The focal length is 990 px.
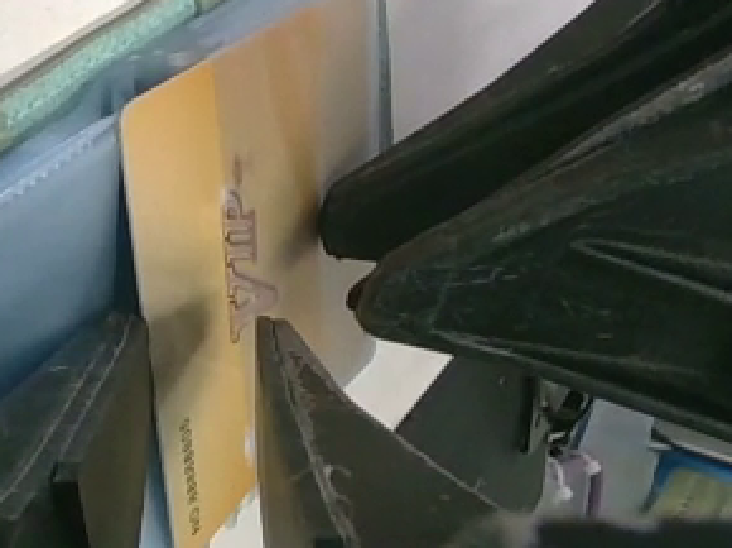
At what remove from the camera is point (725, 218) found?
0.17m

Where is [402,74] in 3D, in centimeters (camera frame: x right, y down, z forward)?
(0.8, -4.6, 23.0)

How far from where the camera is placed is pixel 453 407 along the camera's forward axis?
1.069 ft

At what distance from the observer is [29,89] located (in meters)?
0.12

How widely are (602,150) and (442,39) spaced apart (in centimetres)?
9.4

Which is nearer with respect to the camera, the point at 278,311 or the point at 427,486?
the point at 427,486

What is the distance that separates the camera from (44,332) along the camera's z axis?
129mm

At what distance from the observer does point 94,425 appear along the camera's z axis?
0.10 meters

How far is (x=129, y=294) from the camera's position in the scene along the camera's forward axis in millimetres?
144

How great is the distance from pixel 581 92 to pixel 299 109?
0.05 meters

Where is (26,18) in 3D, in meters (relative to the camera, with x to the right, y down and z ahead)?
(-0.044, -0.033, 0.121)

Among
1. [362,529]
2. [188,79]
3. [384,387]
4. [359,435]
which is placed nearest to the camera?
[362,529]

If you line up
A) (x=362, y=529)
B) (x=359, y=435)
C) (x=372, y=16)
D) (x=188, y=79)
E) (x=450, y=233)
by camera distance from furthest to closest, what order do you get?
(x=372, y=16)
(x=450, y=233)
(x=188, y=79)
(x=359, y=435)
(x=362, y=529)

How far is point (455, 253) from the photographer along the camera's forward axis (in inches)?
6.45

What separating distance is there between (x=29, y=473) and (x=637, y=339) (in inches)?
4.82

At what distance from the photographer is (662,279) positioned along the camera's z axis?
17.3 centimetres

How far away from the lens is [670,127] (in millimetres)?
162

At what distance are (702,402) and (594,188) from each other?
0.156 feet

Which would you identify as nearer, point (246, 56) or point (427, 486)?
point (427, 486)

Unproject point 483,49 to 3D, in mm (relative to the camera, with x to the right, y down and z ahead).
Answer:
(32, -62, 276)

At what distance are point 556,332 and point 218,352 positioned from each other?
58 millimetres

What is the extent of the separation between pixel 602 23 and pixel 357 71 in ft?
0.15

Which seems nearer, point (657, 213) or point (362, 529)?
point (362, 529)
